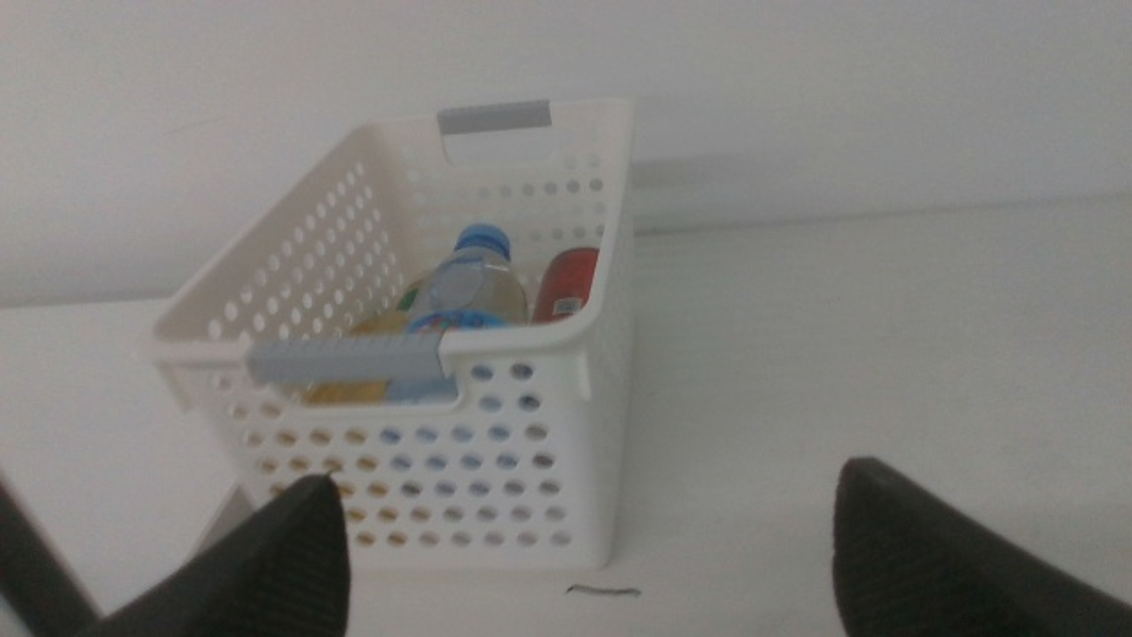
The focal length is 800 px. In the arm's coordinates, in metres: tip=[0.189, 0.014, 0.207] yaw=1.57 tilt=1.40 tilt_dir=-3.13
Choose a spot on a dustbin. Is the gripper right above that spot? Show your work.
Dustbin: pixel (531, 432)
Where the gripper would land: below the image
Error right in the image ≈ -0.031 m
Error up in the image ≈ 0.153 m
Image right, in the arm's axes = (cos(yaw), sin(yaw)) = (cos(1.57), sin(1.57)) = (0.001, 1.000)
Image up, in the arm's axes = (-sin(yaw), cos(yaw)) = (-1.000, 0.001)
Move = error right × image right + error up × image up = -0.031 × (0.001, 1.000) + 0.153 × (-1.000, 0.001) = (-0.153, -0.031) m
New position = tip + move = (0.189, 0.014) + (-0.153, -0.031) = (0.036, -0.017) m
Length of the move = √((-0.153)² + (-0.031)²) = 0.156 m
Lined up (within 0.02 m)? 0.156 ≥ 0.02, so no
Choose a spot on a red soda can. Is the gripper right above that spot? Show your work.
Red soda can: pixel (568, 283)
Where the gripper would land: below the image
Error right in the image ≈ -0.018 m
Error up in the image ≈ 0.323 m
Image right, in the arm's axes = (cos(yaw), sin(yaw)) = (cos(1.57), sin(1.57)) = (0.001, 1.000)
Image up, in the arm's axes = (-sin(yaw), cos(yaw)) = (-1.000, 0.001)
Move = error right × image right + error up × image up = -0.018 × (0.001, 1.000) + 0.323 × (-1.000, 0.001) = (-0.323, -0.018) m
New position = tip + move = (0.189, 0.014) + (-0.323, -0.018) = (-0.134, -0.004) m
Length of the move = √((-0.323)² + (-0.018)²) = 0.324 m
Lined up (within 0.02 m)? 0.324 ≥ 0.02, so no
